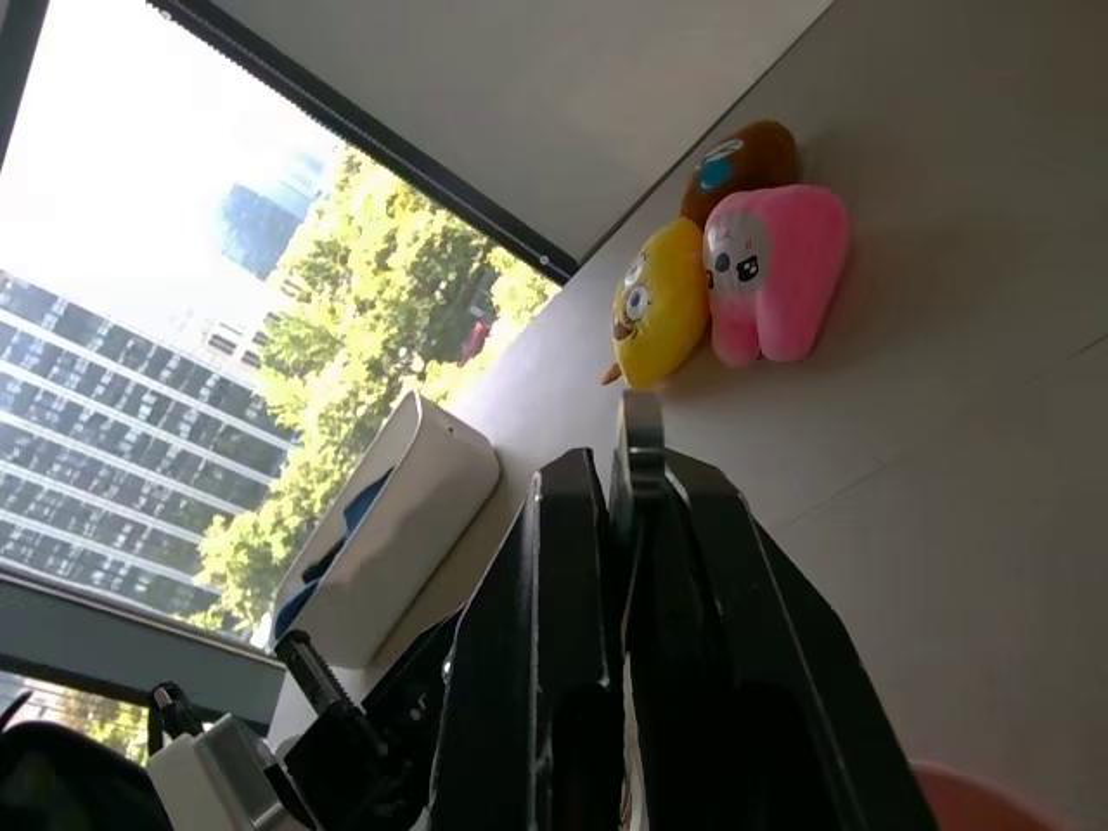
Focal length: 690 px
the pink plush toy span across (meters): 0.07
camera range to the pink plush toy (meters): 0.33
